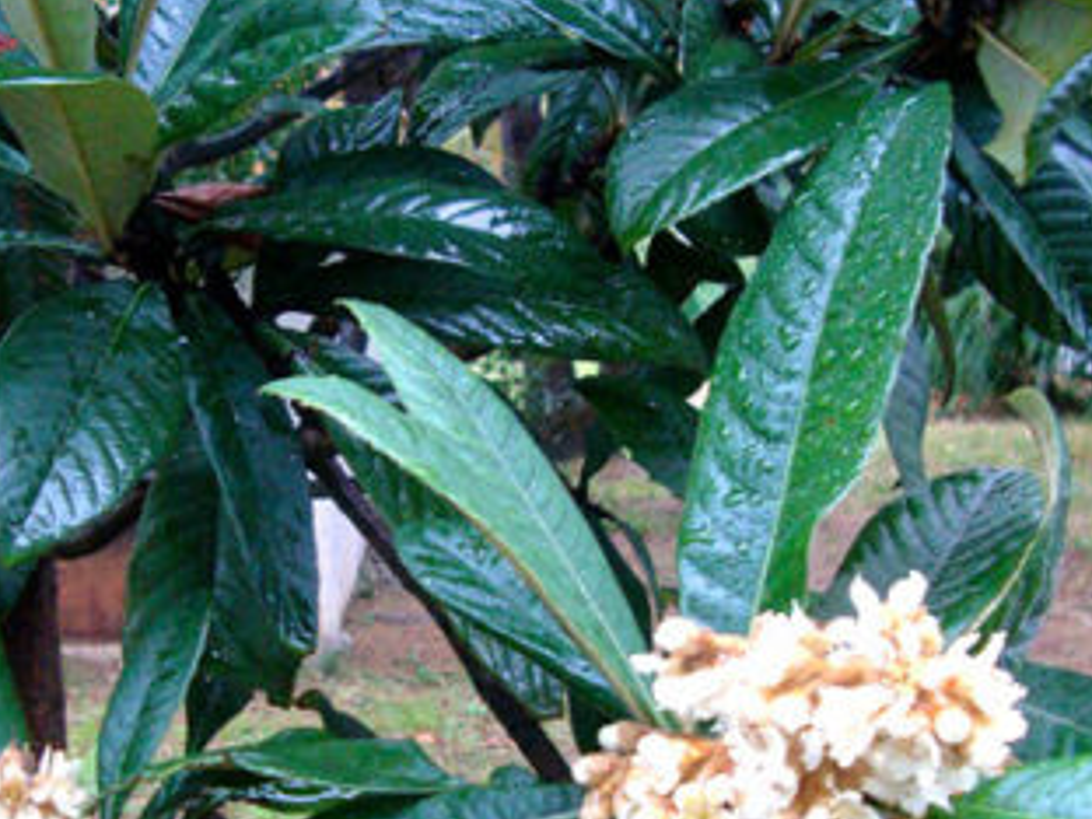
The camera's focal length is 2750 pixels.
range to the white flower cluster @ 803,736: 91.4 cm
